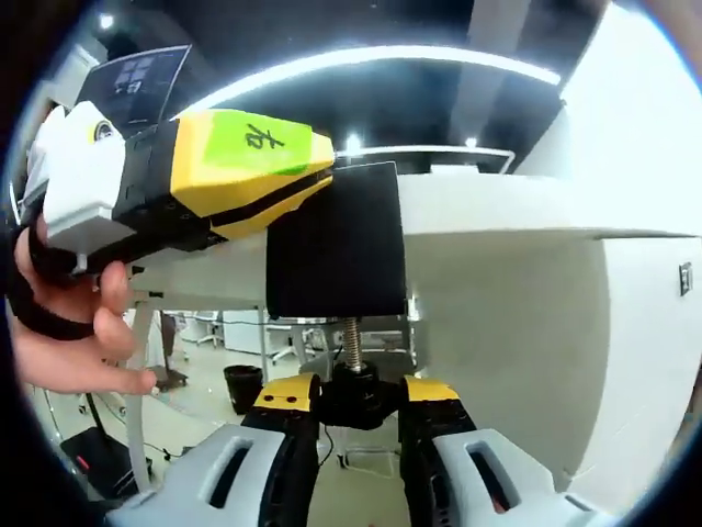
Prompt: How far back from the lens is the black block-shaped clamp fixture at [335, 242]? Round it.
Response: 7 cm.

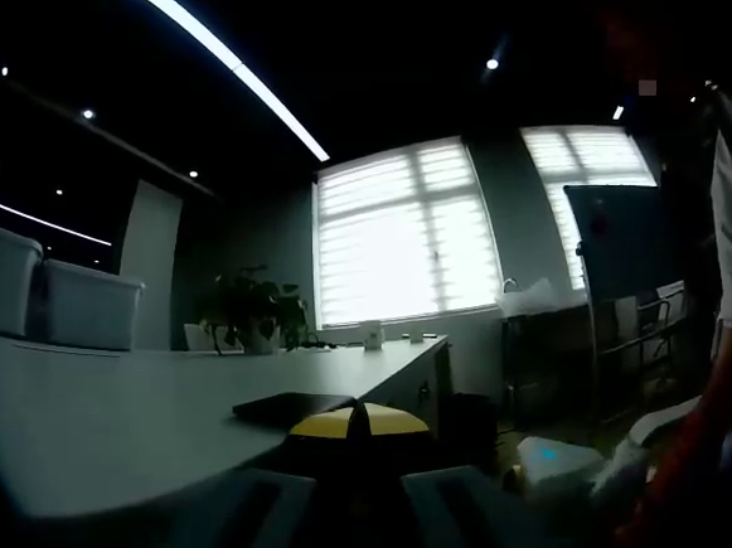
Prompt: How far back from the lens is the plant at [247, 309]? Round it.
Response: 85 cm.

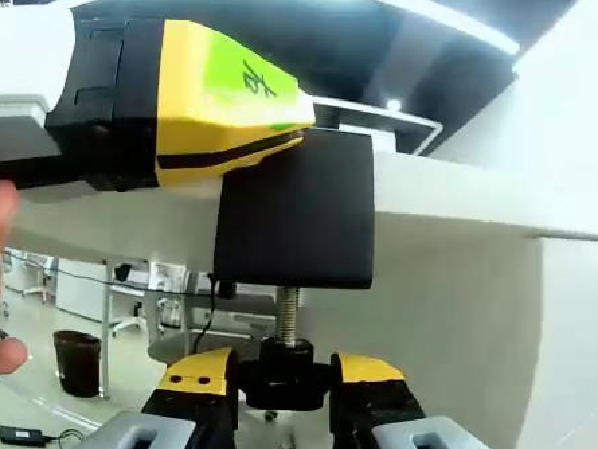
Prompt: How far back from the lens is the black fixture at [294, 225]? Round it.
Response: 8 cm.

